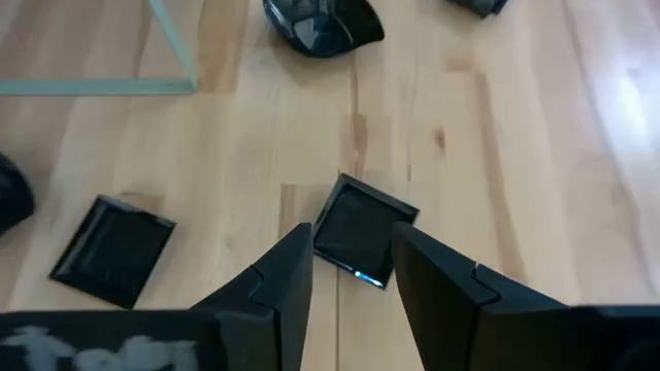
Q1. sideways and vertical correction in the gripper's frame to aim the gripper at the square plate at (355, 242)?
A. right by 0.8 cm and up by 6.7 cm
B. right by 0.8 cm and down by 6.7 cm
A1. B

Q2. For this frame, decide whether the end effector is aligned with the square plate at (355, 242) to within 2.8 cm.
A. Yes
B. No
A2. B

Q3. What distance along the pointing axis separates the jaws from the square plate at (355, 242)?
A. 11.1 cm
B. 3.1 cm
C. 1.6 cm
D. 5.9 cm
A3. A

